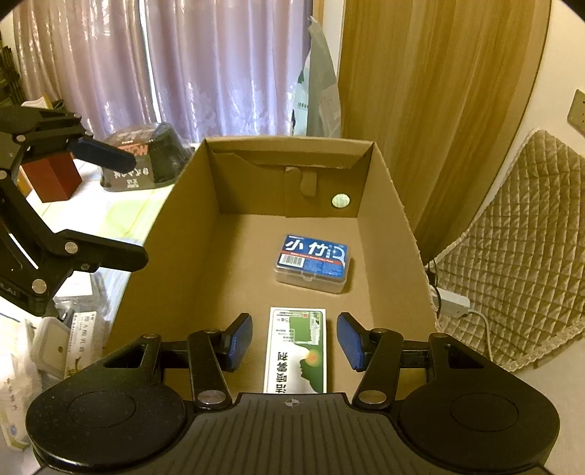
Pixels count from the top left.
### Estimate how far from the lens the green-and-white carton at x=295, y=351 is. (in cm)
Approximately 23.9 cm.

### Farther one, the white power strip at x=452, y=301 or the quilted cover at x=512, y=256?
I think the white power strip.

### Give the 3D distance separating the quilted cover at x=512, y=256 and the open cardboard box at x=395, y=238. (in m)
0.470 m

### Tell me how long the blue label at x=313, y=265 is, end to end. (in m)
Estimated 0.076 m.

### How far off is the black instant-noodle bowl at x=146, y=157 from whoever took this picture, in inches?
Roughly 15.9 in.

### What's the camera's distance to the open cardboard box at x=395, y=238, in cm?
Estimated at 23.5 cm.

